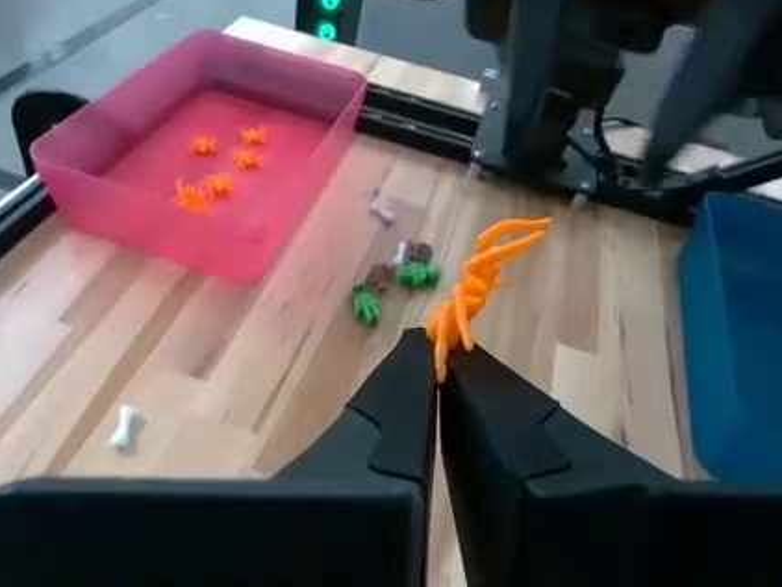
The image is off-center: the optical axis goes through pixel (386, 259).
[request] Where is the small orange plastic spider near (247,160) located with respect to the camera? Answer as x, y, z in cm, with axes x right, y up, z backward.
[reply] (-12.9, 9.2, -55.9)
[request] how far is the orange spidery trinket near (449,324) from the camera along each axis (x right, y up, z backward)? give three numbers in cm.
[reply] (1.1, -1.1, -10.2)
